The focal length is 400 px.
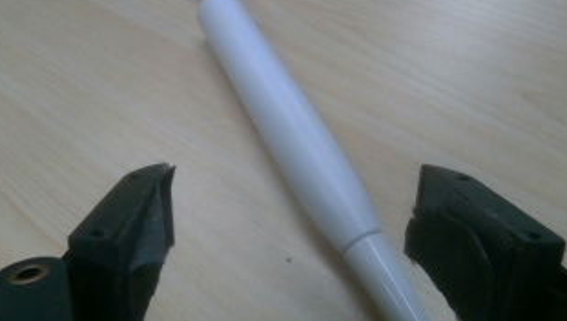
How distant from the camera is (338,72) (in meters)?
0.21

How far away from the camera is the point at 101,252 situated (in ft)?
0.21

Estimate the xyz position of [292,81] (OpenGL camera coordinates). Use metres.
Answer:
(0.004, 0.037, -0.186)

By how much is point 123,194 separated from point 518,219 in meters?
0.08

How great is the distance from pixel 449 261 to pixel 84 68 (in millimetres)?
205

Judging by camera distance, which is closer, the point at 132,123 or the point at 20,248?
the point at 20,248

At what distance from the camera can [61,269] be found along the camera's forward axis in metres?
0.06

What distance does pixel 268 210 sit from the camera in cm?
16.4

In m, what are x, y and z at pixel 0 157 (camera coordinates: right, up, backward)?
(-0.135, 0.001, -0.180)

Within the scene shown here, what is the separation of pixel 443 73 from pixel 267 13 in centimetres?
10.5

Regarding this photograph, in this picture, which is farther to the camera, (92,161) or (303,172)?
(92,161)

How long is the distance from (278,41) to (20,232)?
0.16 metres

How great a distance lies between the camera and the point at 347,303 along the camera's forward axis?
0.14m

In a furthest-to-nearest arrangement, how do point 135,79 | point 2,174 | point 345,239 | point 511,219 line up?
point 135,79
point 2,174
point 345,239
point 511,219

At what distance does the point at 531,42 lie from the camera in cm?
21.7

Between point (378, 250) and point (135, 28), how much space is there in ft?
0.61

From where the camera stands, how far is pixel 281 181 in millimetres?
172

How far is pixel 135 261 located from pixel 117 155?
0.12 meters

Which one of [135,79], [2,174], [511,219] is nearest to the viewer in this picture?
[511,219]

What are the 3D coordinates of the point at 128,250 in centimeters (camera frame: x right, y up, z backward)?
(-2.7, -1.6, -6.8)

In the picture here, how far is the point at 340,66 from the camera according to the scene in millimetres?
209

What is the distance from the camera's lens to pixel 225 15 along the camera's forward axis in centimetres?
20.2
